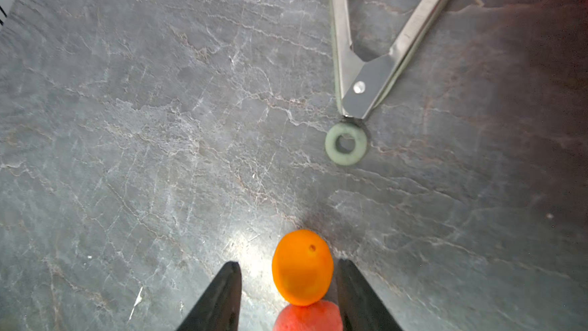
**Should the peach at pixel (307, 323) go down or up in the frame in order to reach the loose tangerine at pixel (302, 267)?
A) down
B) up**
B

**what side of the gripper is the peach at pixel (307, 323) on, horizontally speaking, in this image?
A) right
B) left**
A

